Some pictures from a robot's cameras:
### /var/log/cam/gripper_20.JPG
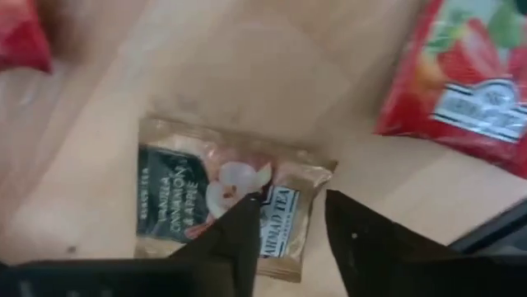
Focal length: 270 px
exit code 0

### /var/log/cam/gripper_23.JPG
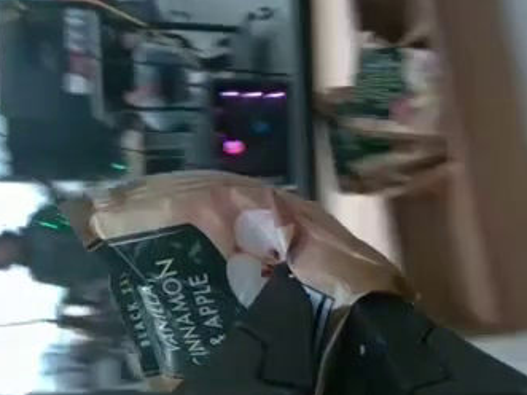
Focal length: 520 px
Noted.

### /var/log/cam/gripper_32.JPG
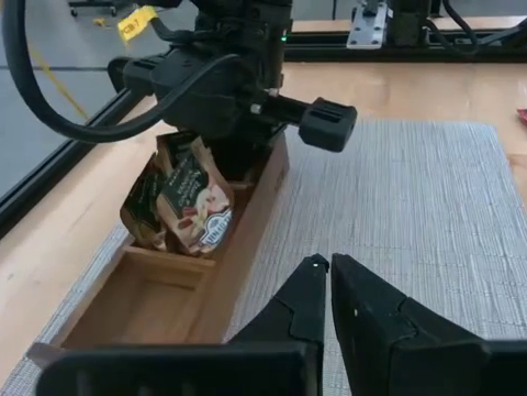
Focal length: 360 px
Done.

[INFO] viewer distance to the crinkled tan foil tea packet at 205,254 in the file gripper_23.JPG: 11.3cm
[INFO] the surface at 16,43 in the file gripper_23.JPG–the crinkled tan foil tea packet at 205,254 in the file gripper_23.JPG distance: 315.8cm
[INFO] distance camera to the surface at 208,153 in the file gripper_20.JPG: 11.0cm
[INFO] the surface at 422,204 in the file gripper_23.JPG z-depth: 29.5cm
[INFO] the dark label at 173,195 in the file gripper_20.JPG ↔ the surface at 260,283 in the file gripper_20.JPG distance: 7.3cm
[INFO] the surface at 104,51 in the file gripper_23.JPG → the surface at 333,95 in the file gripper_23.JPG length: 291.7cm
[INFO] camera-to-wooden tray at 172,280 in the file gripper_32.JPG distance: 26.2cm
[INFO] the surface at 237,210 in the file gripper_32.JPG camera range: 26.3cm
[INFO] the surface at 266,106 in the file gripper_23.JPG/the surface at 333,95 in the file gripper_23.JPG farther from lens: the surface at 266,106 in the file gripper_23.JPG
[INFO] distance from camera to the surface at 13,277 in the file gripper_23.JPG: 331.1cm
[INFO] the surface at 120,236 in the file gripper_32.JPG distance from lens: 32.8cm
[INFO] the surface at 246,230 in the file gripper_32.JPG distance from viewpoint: 26.9cm
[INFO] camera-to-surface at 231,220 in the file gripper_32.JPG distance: 25.7cm
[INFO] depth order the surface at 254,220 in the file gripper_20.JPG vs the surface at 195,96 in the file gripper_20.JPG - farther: the surface at 195,96 in the file gripper_20.JPG
